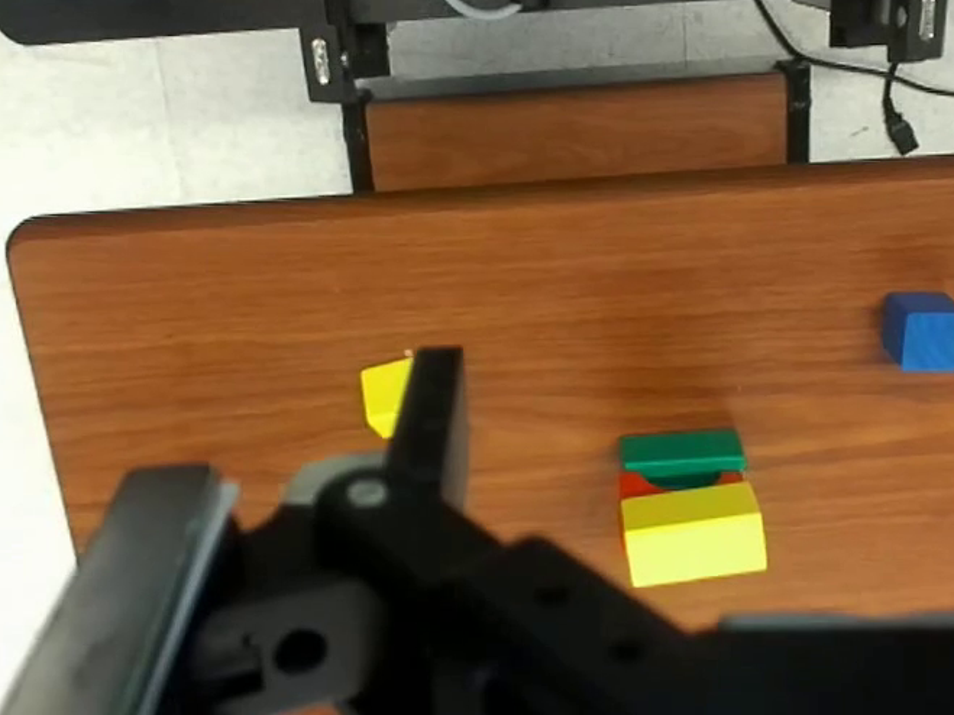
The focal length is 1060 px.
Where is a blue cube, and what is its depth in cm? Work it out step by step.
Location: (922, 319)
Edges: (924, 293), (924, 371)
Size in the image = 371 − 293 = 78 px
Real size ≈ 3.7 cm
Depth = focal length × real size ÷ size in the image = 1060 × 3.7 ÷ 78 = 50.3 cm
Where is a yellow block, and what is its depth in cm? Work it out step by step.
Location: (691, 529)
Edges: (626, 543), (761, 524)
Size in the image = √((761 − 626)² + (543 − 524)²) = 136 px
Real size ≈ 6.2 cm
Depth = focal length × real size ÷ size in the image = 1060 × 6.2 ÷ 136 = 48.3 cm
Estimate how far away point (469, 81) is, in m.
1.244
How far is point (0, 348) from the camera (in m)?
1.343
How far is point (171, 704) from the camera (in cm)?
8.6
